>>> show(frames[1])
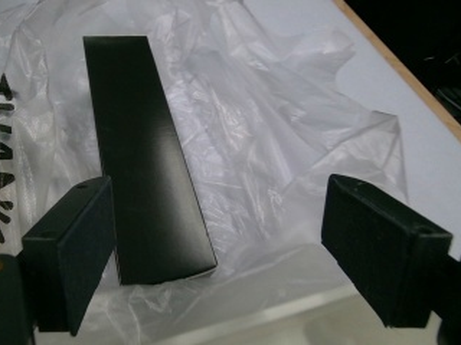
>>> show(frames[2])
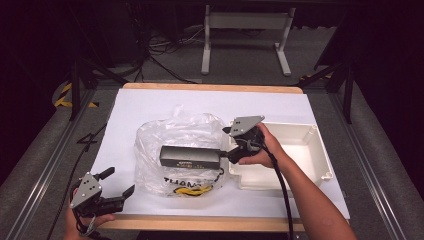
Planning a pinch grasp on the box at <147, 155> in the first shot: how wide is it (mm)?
roughly 46mm

